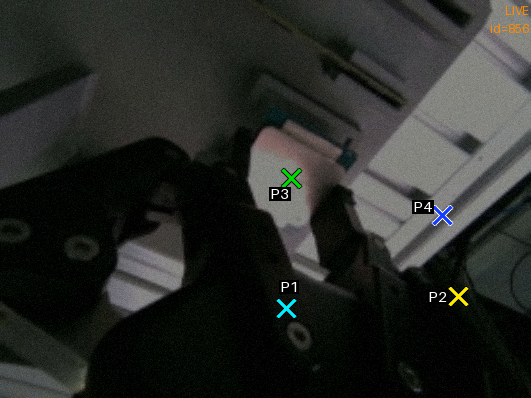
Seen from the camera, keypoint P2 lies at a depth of 95 centimeters.
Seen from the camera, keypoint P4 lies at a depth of 21 centimeters.
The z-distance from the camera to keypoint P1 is 7 centimeters.
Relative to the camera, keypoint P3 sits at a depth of 14 centimeters.
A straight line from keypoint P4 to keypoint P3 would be 12 centimeters long.
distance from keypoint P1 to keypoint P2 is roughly 108 centimeters
